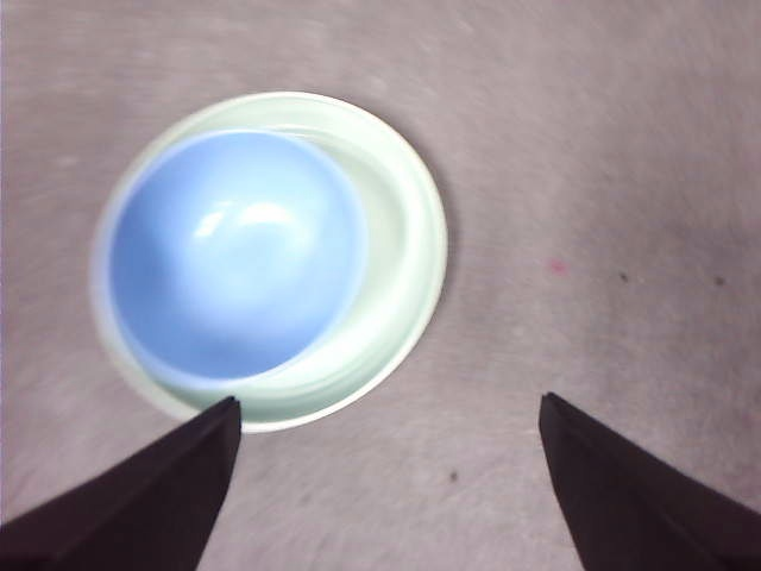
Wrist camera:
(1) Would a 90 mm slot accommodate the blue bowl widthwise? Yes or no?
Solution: No
